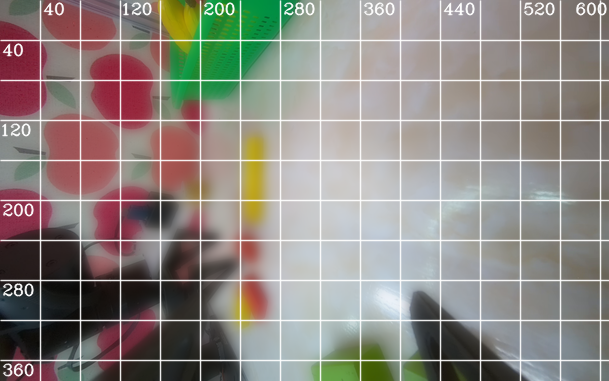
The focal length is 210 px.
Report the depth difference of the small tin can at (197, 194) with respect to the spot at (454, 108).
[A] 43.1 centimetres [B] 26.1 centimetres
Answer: [A]
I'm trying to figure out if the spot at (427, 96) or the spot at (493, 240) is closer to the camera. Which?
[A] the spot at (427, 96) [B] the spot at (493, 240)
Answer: [B]
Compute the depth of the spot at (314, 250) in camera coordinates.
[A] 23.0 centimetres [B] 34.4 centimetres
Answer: [A]
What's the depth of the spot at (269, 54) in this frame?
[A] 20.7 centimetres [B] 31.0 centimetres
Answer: [B]
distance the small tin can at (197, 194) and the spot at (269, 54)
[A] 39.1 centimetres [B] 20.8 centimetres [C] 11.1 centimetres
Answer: [A]
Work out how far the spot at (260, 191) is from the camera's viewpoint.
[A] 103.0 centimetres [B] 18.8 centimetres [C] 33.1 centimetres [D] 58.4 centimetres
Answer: [C]
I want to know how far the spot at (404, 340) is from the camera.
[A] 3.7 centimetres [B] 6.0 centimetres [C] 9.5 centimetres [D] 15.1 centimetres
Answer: [D]
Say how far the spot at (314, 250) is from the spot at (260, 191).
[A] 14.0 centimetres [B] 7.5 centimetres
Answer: [A]
